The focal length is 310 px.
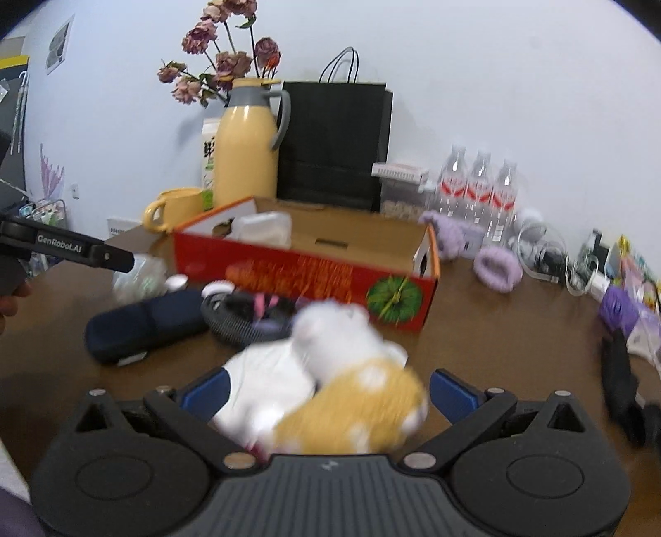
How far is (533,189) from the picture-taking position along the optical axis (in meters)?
0.588

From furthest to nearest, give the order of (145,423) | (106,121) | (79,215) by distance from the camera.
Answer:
(79,215) > (106,121) > (145,423)

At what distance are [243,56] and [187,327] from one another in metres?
0.591

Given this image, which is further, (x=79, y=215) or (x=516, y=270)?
(x=79, y=215)

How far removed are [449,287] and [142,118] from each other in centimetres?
118.1

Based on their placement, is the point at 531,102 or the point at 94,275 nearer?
the point at 94,275

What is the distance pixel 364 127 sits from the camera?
567 millimetres

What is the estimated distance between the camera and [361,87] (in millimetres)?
530

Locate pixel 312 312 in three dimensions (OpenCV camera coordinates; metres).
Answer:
(-0.014, 0.011, 0.222)

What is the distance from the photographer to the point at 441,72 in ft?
1.773

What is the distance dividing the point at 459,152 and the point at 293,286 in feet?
1.710

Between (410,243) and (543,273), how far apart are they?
360 millimetres

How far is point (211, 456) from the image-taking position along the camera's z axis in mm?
57

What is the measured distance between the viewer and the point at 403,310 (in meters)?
0.320

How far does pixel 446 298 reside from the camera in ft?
1.368

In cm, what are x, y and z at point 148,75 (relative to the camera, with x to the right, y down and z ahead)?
(-67.7, -82.6, 75.7)

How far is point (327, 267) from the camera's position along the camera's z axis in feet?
1.047

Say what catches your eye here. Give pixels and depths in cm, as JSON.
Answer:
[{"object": "plush toy", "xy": [342, 371], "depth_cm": 19.6}, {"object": "box", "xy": [306, 272], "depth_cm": 32.9}, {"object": "blue case", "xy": [143, 326], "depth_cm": 25.1}]
